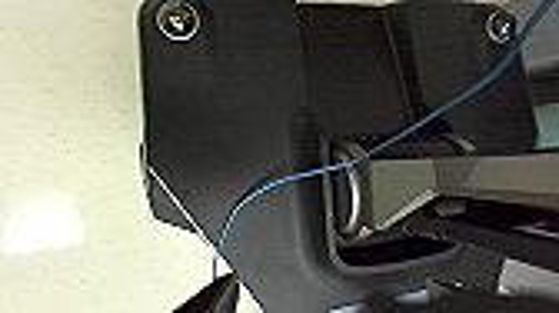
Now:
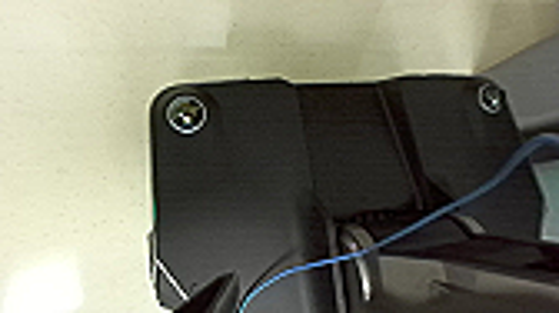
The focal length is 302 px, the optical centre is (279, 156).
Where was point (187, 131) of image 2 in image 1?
[178, 38]
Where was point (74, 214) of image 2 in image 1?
[65, 136]
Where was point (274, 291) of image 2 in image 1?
[264, 202]
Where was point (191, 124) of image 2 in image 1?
[183, 31]
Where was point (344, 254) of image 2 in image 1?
[334, 164]
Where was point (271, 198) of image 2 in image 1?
[264, 111]
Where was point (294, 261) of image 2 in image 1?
[285, 171]
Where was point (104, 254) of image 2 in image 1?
[97, 176]
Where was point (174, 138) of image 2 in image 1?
[164, 44]
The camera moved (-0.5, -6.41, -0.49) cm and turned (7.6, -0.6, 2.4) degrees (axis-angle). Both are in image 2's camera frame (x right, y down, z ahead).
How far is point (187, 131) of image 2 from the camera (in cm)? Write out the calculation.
In image 1: (178, 38)
Lens distortion: small
With the camera's turn undone = (178, 38) rotated by (-7.6, 0.6, -2.4) degrees = (182, 86)
Shift in y = 86 − 131 = -45 px
Pixels from centre = 86 − 156 = -70 px
Depth = (focal length × move down − pixels from centre × move ahead) ÷ shift = (302 × (-6.41) − (-70) × (-0.49)) ÷ (-45) = (-1935.82 − 34.3) ÷ (-45) = -1970.12 ÷ (-45) = 43.8 cm
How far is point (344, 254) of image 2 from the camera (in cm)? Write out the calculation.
In image 1: (334, 164)
Lens distortion: small
With the camera's turn undone = (334, 164) rotated by (-7.6, 0.6, -2.4) degrees = (339, 202)
Shift in y = 202 − 254 = -52 px
Pixels from centre = 202 − 156 = 46 px
Depth = (focal length × move down − pixels from centre × move ahead) ÷ shift = (302 × (-6.41) − 46 × (-0.49)) ÷ (-52) = (-1935.82 − (-22.54)) ÷ (-52) = -1913.28 ÷ (-52) = 36.8 cm
